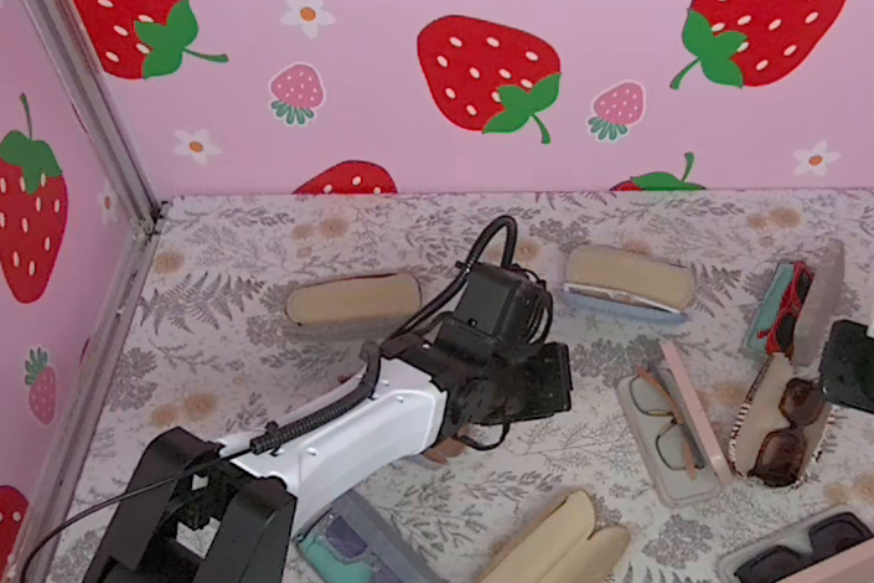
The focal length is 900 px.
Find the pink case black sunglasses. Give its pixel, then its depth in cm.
(774, 579), 82.0 cm
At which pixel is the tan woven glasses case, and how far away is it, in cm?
(559, 561), 91.3 cm
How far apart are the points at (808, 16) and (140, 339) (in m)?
0.889
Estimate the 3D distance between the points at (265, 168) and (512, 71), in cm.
36.2
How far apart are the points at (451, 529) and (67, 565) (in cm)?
39.0
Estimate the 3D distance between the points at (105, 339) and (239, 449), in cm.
73.4
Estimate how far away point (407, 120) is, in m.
1.177
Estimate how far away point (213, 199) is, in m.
1.241
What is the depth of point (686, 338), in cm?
109.8
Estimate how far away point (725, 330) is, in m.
1.108
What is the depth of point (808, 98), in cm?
114.9
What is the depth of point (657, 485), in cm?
96.6
